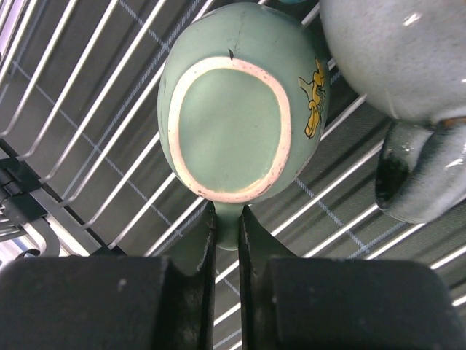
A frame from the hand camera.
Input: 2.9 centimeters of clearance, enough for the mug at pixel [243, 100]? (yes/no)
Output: No.
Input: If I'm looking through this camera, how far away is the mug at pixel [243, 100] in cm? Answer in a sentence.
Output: The distance between the lens and the mug at pixel [243, 100] is 9.3 centimeters.
